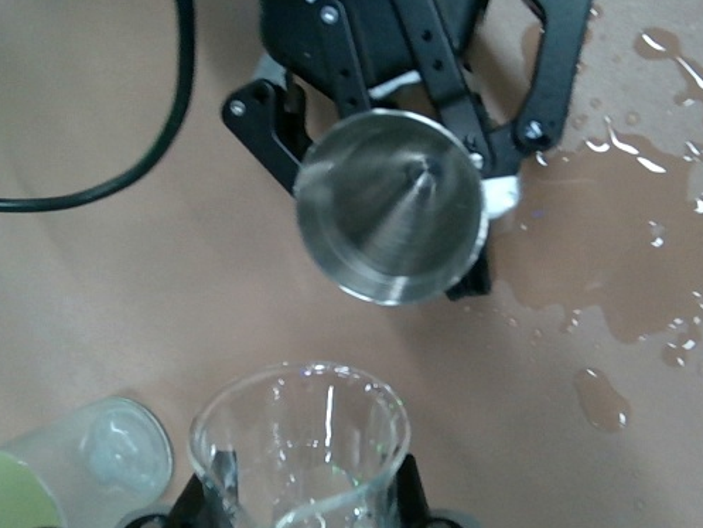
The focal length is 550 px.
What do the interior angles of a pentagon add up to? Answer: 540 degrees
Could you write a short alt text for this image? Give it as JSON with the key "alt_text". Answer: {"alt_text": "Robot gripper with a metal cup near a clear glass vessel, with a liquid spill on a tan surface"}
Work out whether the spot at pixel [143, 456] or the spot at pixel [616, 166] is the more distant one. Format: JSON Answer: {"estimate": "spot at pixel [143, 456]"}
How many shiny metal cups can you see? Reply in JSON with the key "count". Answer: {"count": 1}
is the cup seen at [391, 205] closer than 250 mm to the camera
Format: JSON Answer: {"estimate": true}
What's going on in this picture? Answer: A black mechanical gripper holds a metal cup over a tan surface with spilled liquid on it, while a clear glass vessel sits at the bottom of the view next to a translucent container.
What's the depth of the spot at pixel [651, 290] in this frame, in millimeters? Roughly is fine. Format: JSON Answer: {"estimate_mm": 233}
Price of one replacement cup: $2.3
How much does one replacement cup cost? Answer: One replacement cup costs $2.3.
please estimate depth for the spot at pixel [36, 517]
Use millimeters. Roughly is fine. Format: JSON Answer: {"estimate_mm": 242}
